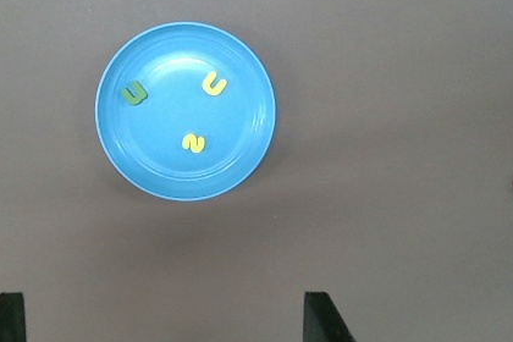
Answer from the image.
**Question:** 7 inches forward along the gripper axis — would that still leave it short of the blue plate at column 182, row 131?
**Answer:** Yep.

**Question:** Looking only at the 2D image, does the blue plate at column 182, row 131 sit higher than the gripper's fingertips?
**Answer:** Yep.

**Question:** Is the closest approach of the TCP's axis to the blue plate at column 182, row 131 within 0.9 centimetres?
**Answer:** Nope.

